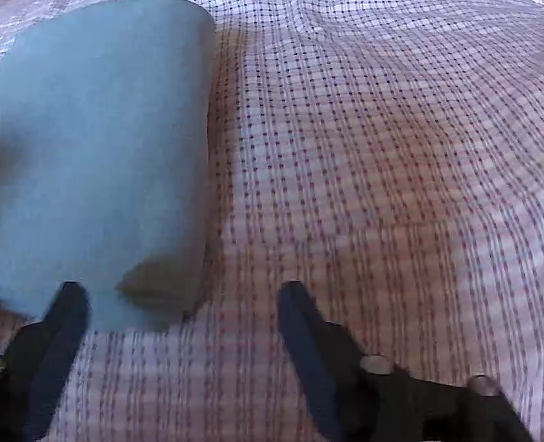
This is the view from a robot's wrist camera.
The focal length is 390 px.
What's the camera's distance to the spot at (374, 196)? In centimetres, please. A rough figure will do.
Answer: 17 cm.
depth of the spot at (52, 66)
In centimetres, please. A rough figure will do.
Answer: 18 cm.
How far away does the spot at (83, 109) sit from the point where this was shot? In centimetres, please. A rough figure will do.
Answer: 17 cm.
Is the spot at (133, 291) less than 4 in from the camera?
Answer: No.
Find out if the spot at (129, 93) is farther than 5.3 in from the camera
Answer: Yes.
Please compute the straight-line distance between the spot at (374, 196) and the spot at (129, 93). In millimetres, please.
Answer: 121 mm.
